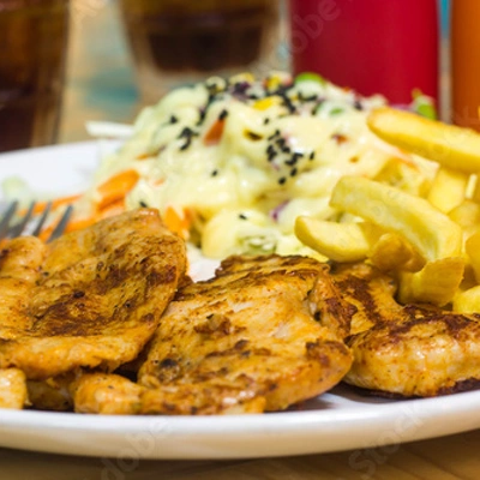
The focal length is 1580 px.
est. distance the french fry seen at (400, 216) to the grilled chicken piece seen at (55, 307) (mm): 112
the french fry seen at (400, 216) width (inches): 0.5
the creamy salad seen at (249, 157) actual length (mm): 129
